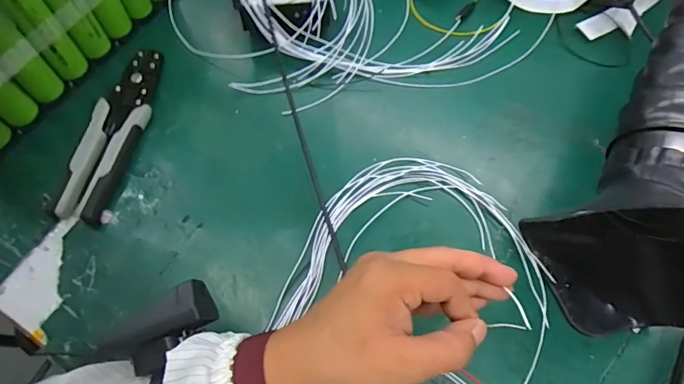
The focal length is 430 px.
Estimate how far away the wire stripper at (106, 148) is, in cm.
43.1
